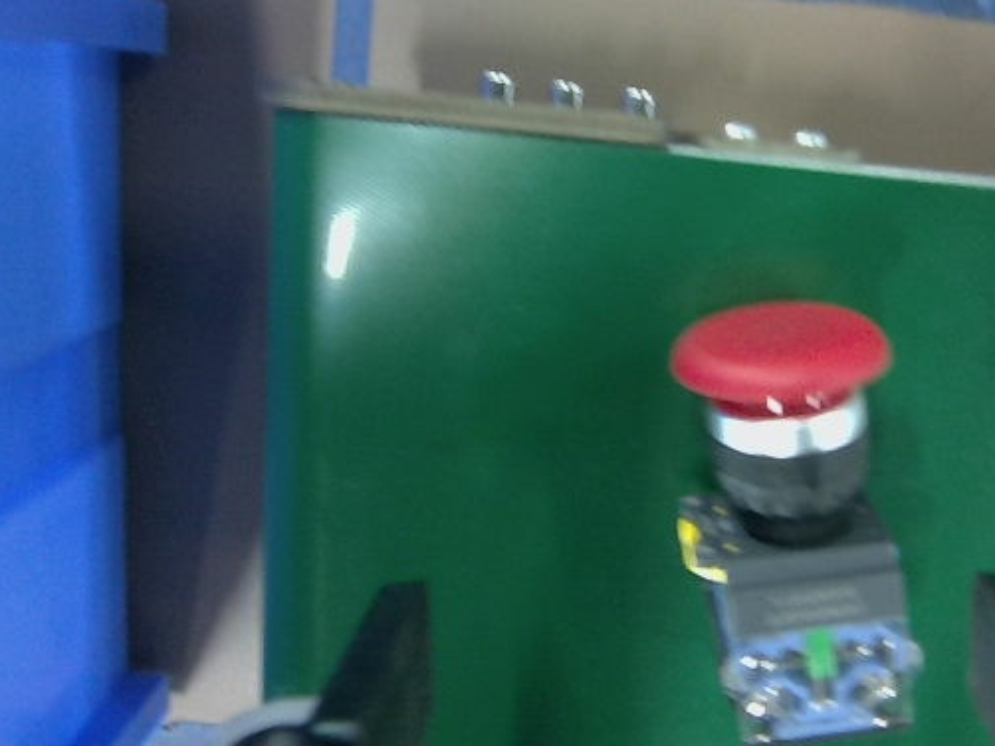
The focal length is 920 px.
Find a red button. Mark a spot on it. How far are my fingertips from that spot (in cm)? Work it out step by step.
Where the fingertips would meet: pixel (693, 603), depth ≈ 16.0 cm
Red button: pixel (795, 354), depth ≈ 18.1 cm
Ahead = object depth − fingertip depth = 18.1 − 16.0 = 2.1 cm
Right of the fingertips ≈ 2.2 cm
Down from the fingertips ≈ -4.1 cm
Distance = √(ahead² + right² + down²) = √(2.1² + 2.2² + (-4.1)²) = 5.1 cm
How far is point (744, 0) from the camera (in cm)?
24.3
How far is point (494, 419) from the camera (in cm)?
18.9
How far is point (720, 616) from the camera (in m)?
0.192
